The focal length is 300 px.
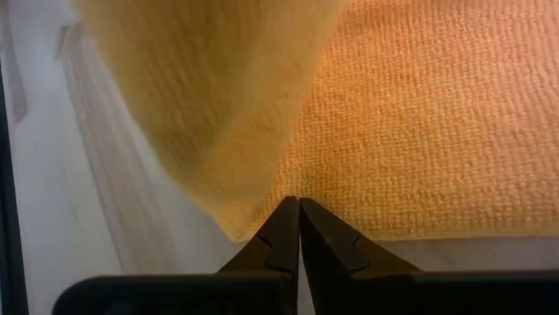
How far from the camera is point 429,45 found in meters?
0.116

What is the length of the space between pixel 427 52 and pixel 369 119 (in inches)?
1.34

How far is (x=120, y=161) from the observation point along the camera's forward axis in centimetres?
16.3

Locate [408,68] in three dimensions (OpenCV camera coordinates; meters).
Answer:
(0.050, -0.035, 0.116)

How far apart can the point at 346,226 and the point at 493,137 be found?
2.40 inches

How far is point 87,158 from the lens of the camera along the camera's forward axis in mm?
175

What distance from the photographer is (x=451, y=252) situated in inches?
3.65

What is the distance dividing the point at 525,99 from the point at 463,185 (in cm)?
3.5

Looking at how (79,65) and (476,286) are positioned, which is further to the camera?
(79,65)

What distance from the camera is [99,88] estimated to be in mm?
191

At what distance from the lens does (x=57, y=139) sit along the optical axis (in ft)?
0.634

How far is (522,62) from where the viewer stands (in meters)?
0.101

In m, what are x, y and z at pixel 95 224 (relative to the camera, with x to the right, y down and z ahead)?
(-0.099, 0.036, 0.156)

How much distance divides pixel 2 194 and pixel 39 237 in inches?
2.34

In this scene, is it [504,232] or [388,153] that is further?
[388,153]

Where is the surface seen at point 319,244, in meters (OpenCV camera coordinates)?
(0.011, 0.023, 0.078)

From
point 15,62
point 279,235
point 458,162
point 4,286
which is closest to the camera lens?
point 279,235

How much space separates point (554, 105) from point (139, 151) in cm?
17.6

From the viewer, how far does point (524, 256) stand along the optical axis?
0.280ft

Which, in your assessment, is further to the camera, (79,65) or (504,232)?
(79,65)

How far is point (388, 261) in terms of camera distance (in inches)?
2.48

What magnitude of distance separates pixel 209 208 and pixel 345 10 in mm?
106

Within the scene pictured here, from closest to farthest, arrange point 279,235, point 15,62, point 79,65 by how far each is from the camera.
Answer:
point 279,235
point 79,65
point 15,62
